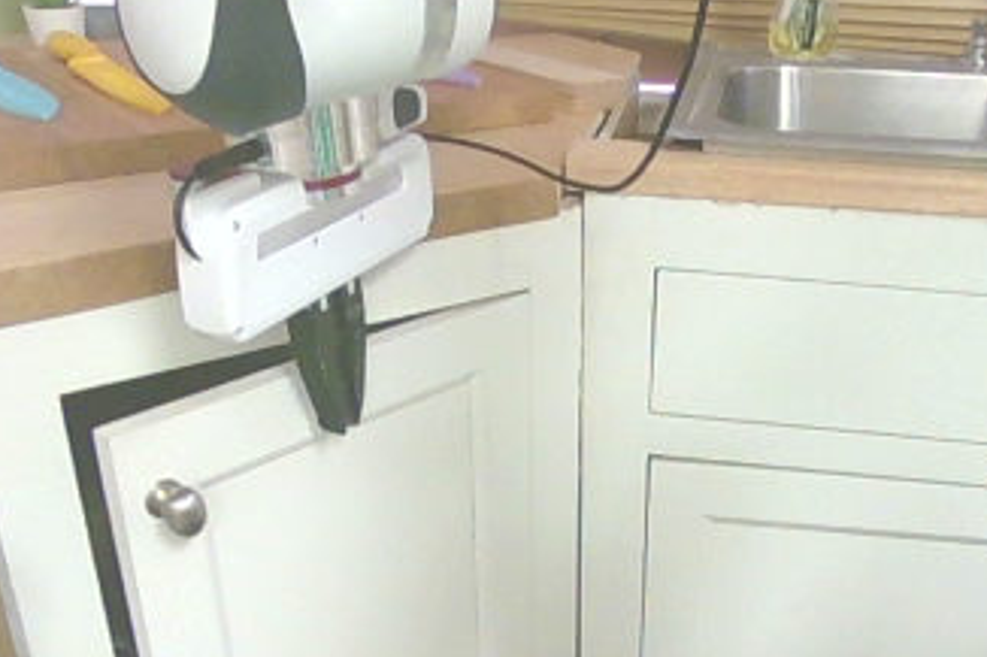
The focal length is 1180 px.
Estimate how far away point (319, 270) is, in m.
0.677
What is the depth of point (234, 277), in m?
0.616
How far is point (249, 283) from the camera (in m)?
0.628
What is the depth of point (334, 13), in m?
0.500
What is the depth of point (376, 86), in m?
0.554
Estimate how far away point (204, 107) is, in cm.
50.3
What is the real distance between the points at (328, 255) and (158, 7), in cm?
21.5
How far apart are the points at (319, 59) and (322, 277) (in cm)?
19.3
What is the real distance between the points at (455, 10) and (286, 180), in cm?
14.7
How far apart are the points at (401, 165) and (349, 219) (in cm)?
6.1
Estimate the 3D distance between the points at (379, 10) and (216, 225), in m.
0.151
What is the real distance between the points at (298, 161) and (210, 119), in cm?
11.8
